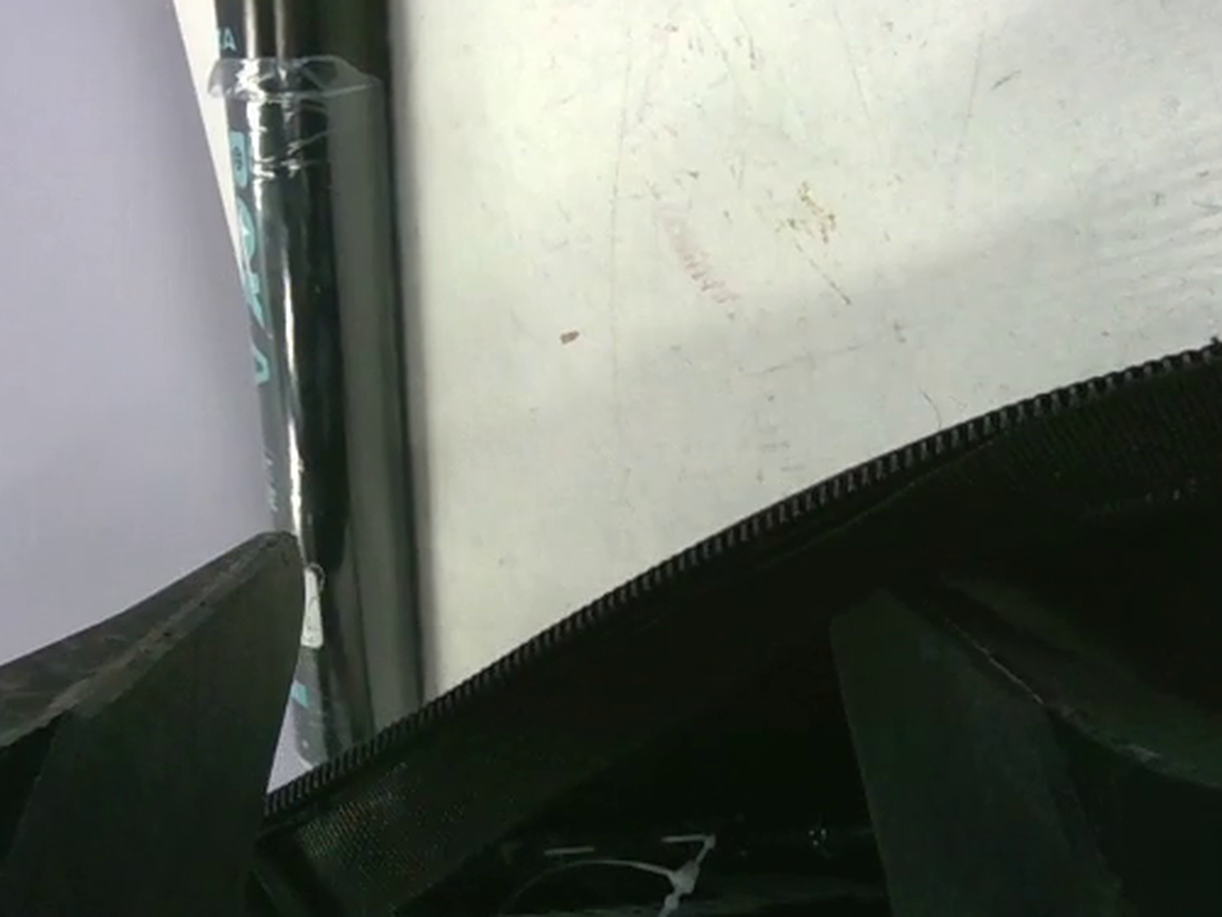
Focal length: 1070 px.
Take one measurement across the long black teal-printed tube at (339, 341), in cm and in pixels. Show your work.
Actual span ≈ 6.3 cm
Edges: (256, 346), (403, 338)
Apparent span = √((403 − 256)² + (346 − 338)²) = 147 px
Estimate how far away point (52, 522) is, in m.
0.655
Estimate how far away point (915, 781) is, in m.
0.113
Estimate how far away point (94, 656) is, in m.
0.098
